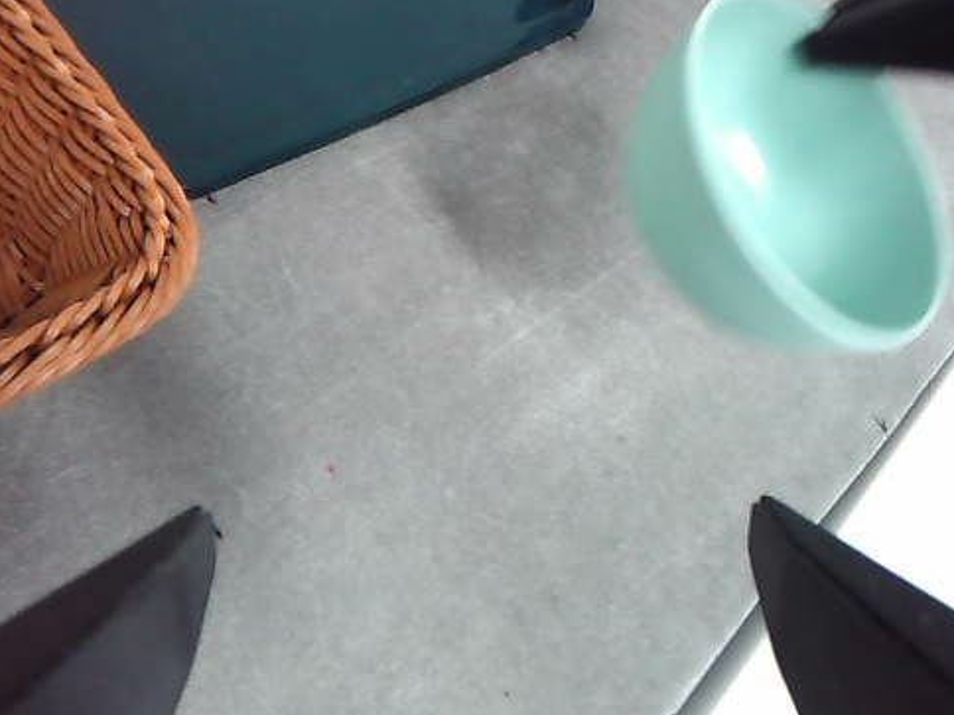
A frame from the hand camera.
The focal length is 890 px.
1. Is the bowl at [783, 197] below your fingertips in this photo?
no
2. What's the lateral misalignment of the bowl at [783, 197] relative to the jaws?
right 10.8 centimeters
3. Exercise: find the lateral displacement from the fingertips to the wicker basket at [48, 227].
left 13.6 centimeters
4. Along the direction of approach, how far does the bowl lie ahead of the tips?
approx. 21.8 centimeters
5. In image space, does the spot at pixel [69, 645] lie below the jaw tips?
yes
